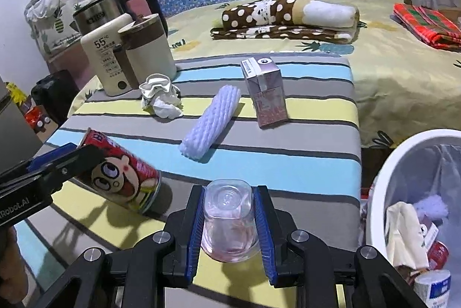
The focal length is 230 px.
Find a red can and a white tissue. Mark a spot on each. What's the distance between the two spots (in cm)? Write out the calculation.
Red can: at (123, 179), depth ~ 18.8 cm
White tissue: at (160, 94), depth ~ 32.4 cm
Gap across the image ~ 9.9 cm
Depth gap = 32.4 - 18.8 = 13.6 cm
Distance = sqrt(gap across the image**2 + depth gap**2) = sqrt(9.9**2 + 13.6**2) = 16.8 cm
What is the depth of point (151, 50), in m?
0.391
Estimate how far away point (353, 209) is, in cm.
16.8
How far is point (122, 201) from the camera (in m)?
0.195
